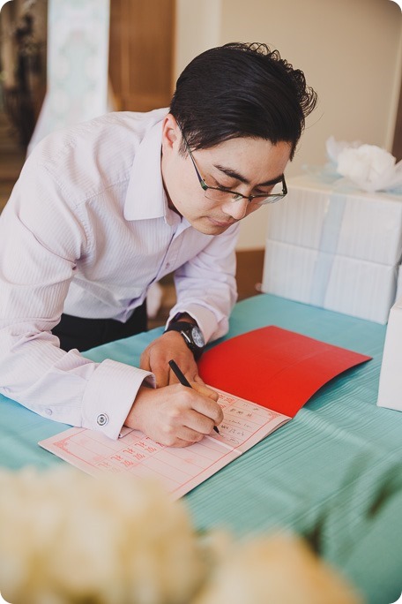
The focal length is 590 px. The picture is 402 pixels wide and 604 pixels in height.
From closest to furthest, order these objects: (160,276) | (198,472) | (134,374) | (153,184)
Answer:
(198,472) → (134,374) → (153,184) → (160,276)

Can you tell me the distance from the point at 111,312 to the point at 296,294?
0.52m

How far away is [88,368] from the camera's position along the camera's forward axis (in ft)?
3.29

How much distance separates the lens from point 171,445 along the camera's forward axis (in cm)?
88

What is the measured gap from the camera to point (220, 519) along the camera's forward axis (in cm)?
72

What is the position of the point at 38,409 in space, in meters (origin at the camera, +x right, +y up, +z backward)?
(-0.27, -0.18, -0.97)

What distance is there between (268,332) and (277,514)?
659mm

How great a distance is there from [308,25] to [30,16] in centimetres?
455

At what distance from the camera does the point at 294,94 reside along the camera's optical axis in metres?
1.02

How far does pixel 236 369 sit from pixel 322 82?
3.35m

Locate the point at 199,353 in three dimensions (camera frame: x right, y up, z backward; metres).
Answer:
(0.00, -0.11, -1.23)

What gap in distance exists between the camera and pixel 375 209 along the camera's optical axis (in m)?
1.50

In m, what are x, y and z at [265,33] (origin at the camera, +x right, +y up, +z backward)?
(0.39, 1.62, -3.54)

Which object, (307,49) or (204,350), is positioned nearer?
(204,350)

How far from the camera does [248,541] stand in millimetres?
301

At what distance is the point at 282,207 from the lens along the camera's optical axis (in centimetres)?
162

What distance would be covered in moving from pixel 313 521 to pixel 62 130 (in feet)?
2.93

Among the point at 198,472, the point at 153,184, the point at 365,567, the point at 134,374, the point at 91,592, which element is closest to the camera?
the point at 91,592

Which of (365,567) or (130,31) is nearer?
(365,567)

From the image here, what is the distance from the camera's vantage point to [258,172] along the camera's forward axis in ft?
3.34

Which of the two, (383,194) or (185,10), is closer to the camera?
(383,194)

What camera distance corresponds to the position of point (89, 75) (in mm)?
3459

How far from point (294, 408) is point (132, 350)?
390mm
